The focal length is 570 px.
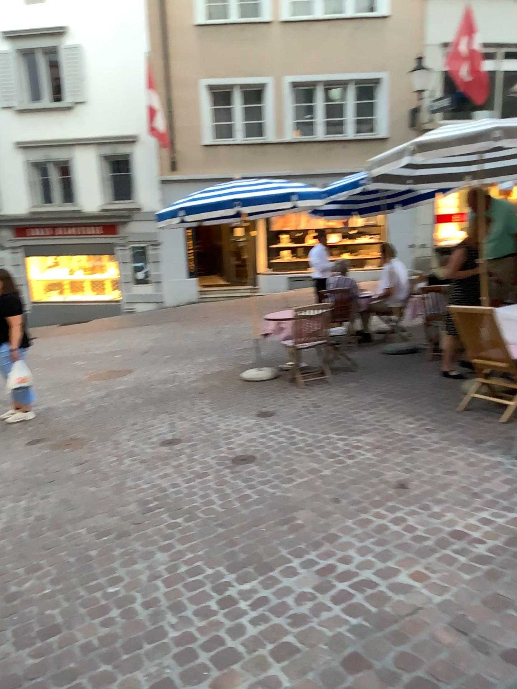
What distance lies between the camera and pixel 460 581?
240 centimetres

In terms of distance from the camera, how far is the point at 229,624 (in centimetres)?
232

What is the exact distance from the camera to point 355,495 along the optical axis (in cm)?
338

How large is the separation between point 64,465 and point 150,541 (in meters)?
1.67

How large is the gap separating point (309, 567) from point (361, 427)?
206cm

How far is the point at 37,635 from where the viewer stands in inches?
94.3

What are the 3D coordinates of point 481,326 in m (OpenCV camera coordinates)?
(1.79, -0.09, 4.57)

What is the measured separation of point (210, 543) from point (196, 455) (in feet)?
4.64

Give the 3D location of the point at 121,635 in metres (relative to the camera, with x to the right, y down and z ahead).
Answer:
(-0.55, 1.21, 2.33)

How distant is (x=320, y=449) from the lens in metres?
4.22

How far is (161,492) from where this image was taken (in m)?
3.74

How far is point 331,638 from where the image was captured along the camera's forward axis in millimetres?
2156

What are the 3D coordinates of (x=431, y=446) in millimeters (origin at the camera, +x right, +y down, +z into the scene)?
(1219, 773, 4039)

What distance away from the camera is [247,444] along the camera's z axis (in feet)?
14.8

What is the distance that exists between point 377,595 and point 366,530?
573 mm

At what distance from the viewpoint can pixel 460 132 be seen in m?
4.27

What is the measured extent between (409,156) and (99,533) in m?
3.55
